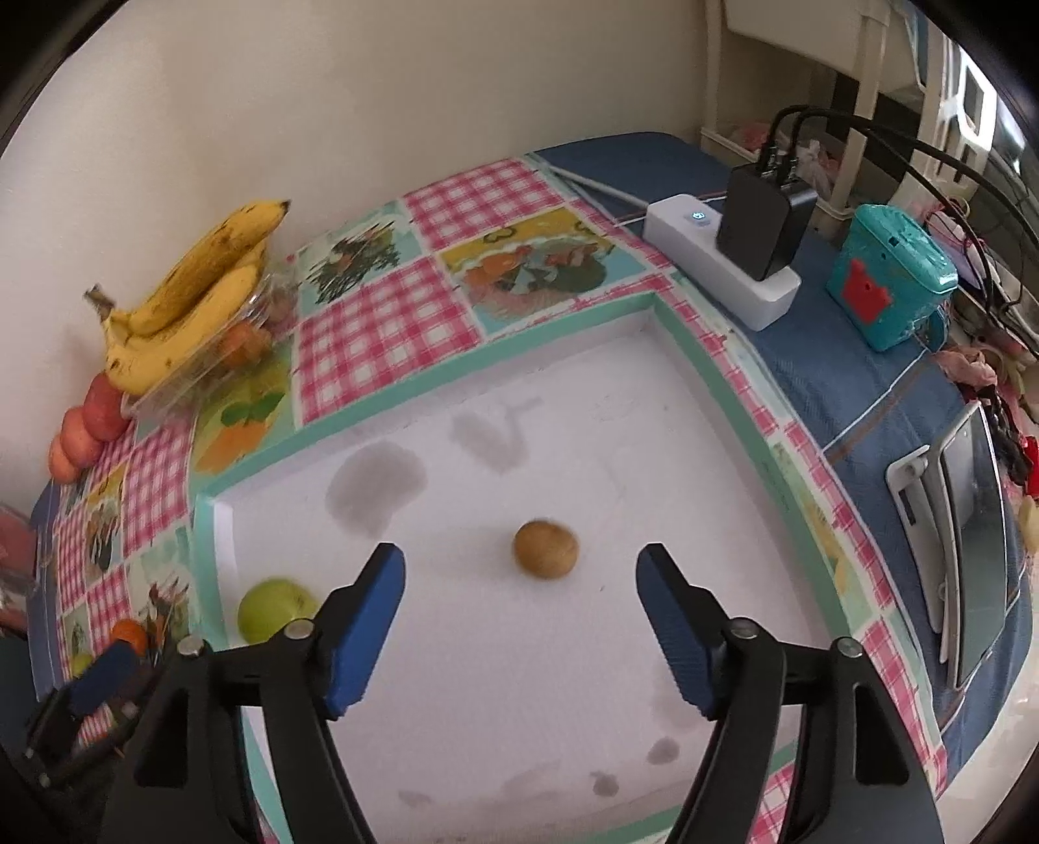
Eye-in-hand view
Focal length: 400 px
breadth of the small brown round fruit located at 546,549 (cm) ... 2.7
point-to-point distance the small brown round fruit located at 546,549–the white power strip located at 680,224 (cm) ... 22.5
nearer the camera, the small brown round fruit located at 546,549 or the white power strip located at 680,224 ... small brown round fruit
